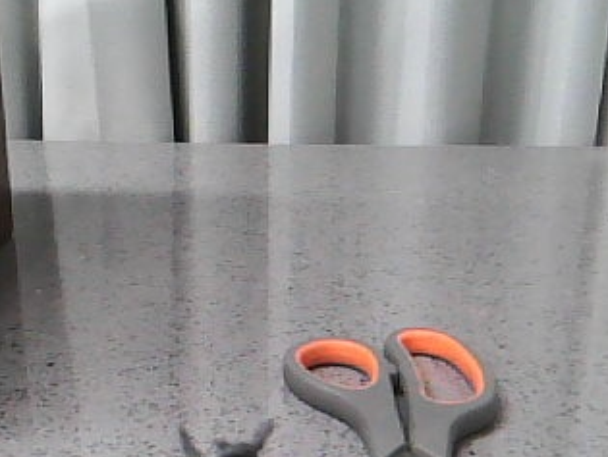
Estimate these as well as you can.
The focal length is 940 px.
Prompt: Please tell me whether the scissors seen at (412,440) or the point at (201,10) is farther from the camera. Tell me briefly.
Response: The point at (201,10) is further away.

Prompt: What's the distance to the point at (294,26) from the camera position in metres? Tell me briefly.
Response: Its depth is about 0.725 m.

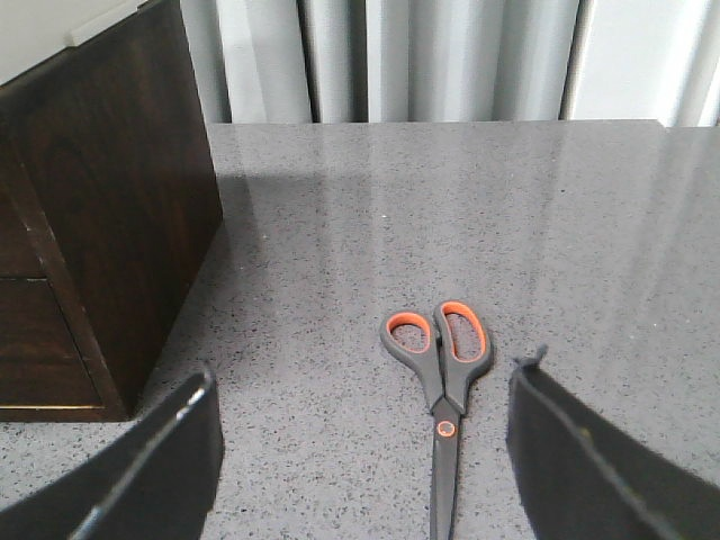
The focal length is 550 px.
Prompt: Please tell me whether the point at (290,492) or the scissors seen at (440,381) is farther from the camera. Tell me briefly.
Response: The scissors seen at (440,381) is further away.

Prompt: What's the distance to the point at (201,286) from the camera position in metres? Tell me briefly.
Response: Its depth is about 0.457 m.

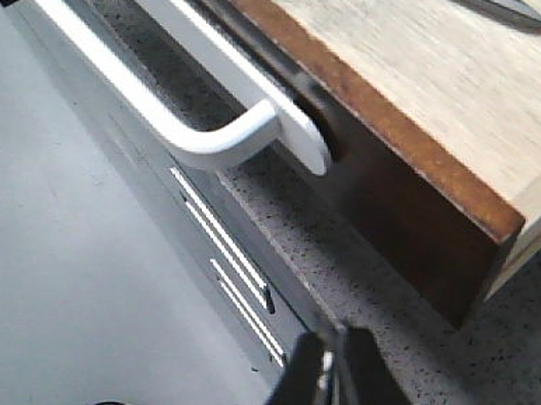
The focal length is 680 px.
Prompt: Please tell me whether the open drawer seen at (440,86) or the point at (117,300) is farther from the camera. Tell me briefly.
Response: The point at (117,300) is further away.

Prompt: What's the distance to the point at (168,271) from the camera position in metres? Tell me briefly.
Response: Its depth is about 1.239 m.

